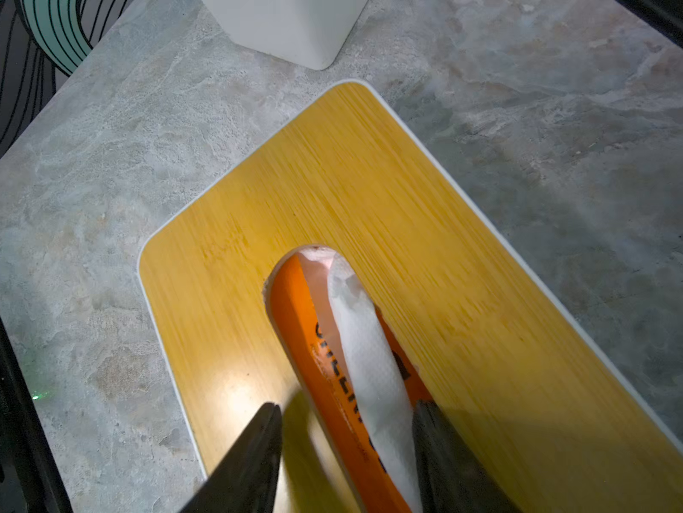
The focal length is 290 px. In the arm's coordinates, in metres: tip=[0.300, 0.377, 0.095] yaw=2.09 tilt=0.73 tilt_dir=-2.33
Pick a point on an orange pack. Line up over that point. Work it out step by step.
Orange pack: at (303, 355)
Where the gripper would land: (344, 417)
Gap right in the image ≈ -0.016 m
Gap up in the image ≈ 0.018 m
Image right, in the arm's axes = (cos(yaw), sin(yaw)) = (cos(2.09), sin(2.09)) = (-0.496, 0.868)
Image up, in the arm's axes = (-sin(yaw), cos(yaw)) = (-0.868, -0.496)
Move = gap right · image right + gap up · image up = -0.016 · (-0.496, 0.868) + 0.018 · (-0.868, -0.496) = (-0.008, -0.023) m
Target = tip + move = (0.300, 0.377) + (-0.008, -0.023) = (0.292, 0.354) m
Length of the move = √((-0.008)² + (-0.023)²) = 0.024 m
Lined up before moving (within 0.02 m)? 0.024 ≥ 0.02, so no
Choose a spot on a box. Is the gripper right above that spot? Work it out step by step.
Box: at (370, 178)
Where the gripper would land: (344, 417)
Gap right in the image ≈ 0.010 m
Gap up in the image ≈ 0.080 m
Image right, in the arm's axes = (cos(yaw), sin(yaw)) = (cos(2.09), sin(2.09)) = (-0.496, 0.868)
Image up, in the arm's axes = (-sin(yaw), cos(yaw)) = (-0.868, -0.496)
Move = gap right · image right + gap up · image up = 0.010 · (-0.496, 0.868) + 0.080 · (-0.868, -0.496) = (-0.074, -0.031) m
Target = tip + move = (0.300, 0.377) + (-0.074, -0.031) = (0.226, 0.346) m
Length of the move = √((-0.074)² + (-0.031)²) = 0.080 m
Lined up (within 0.02 m)? 0.080 ≥ 0.02, so no
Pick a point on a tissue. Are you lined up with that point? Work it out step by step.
Tissue: at (366, 355)
Where the gripper would land: (344, 417)
Gap right in the image ≈ 0.009 m
Gap up in the image ≈ 0.019 m
Image right, in the arm's axes = (cos(yaw), sin(yaw)) = (cos(2.09), sin(2.09)) = (-0.496, 0.868)
Image up, in the arm's axes = (-sin(yaw), cos(yaw)) = (-0.868, -0.496)
Move = gap right · image right + gap up · image up = 0.009 · (-0.496, 0.868) + 0.019 · (-0.868, -0.496) = (-0.021, -0.002) m
Target = tip + move = (0.300, 0.377) + (-0.021, -0.002) = (0.279, 0.375) m
Length of the move = √((-0.021)² + (-0.002)²) = 0.021 m
Lined up (within 0.02 m)? 0.021 ≥ 0.02, so no
